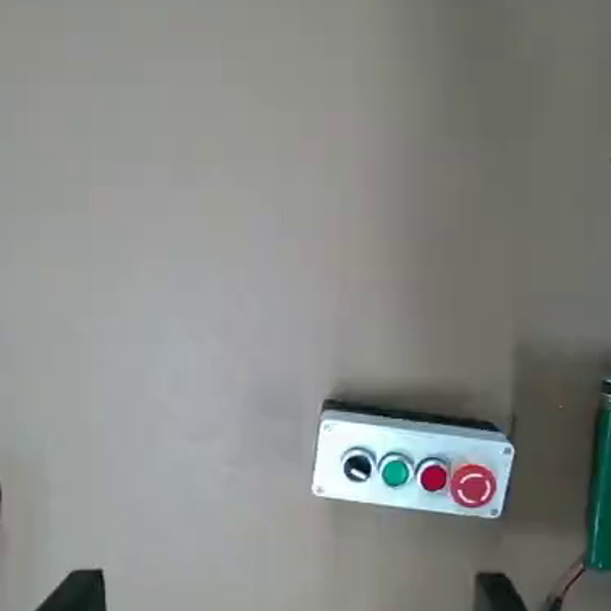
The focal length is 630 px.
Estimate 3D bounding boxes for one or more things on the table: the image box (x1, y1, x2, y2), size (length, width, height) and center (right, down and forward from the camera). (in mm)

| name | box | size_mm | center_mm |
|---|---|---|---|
| push button control box | [312, 401, 514, 519] | [170, 76, 82] | [95, 136, 556] |

